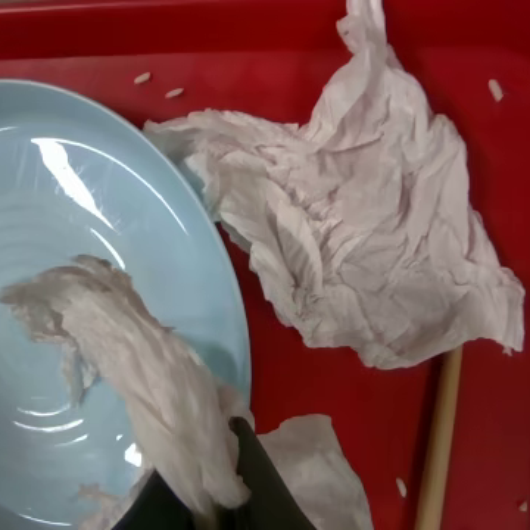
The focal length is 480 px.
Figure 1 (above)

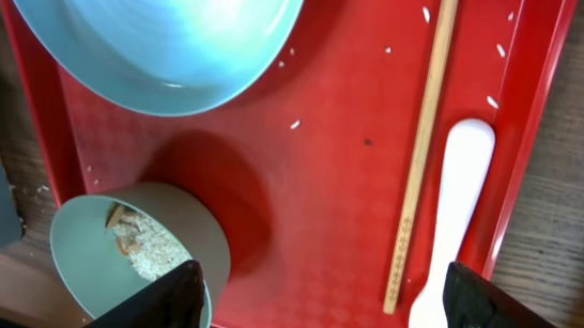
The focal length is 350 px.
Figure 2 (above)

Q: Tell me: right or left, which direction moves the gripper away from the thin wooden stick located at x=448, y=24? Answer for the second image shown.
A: left
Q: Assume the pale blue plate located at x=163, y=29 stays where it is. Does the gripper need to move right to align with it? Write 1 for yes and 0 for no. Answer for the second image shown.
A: 0
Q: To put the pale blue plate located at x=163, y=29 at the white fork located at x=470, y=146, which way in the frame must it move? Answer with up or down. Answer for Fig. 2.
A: down
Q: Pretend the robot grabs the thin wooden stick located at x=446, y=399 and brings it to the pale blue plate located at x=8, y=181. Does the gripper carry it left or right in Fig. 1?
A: left
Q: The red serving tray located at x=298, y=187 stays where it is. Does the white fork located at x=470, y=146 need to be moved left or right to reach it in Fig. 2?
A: left
